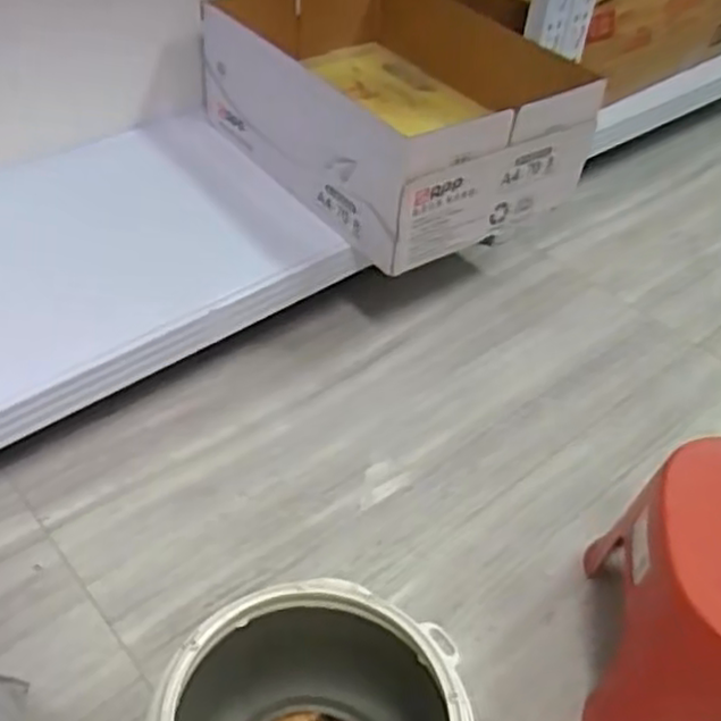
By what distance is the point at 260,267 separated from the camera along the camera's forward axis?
119.1 cm

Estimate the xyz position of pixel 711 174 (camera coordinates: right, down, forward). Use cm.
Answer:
(62.6, -33.4, 146.7)

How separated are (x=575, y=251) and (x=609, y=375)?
26.1 cm

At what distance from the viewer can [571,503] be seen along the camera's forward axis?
892 mm

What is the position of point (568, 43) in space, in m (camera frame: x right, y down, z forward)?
(0.265, -0.404, 1.031)

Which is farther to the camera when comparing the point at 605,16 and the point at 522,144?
the point at 605,16

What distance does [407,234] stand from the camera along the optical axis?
0.89m

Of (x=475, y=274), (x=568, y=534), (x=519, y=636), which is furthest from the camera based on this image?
(x=475, y=274)

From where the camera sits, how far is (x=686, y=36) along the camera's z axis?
4.440 feet

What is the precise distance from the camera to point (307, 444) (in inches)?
36.26

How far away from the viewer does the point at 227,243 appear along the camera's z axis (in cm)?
122.3

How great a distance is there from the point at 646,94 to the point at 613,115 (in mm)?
120

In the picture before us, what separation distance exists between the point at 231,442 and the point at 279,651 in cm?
30.5

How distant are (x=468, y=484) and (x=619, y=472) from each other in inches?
6.97

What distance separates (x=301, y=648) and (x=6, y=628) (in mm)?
287

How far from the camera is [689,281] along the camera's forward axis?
1222mm

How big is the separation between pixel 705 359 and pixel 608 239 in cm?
28.9

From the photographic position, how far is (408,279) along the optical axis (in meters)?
1.15

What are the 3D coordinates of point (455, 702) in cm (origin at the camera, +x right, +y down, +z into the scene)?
(6.0, 21.8, 53.0)

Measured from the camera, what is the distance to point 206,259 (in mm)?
1252

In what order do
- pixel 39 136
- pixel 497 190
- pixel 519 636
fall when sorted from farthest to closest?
pixel 39 136
pixel 497 190
pixel 519 636

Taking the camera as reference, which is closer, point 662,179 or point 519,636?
point 519,636

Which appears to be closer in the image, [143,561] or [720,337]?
[143,561]
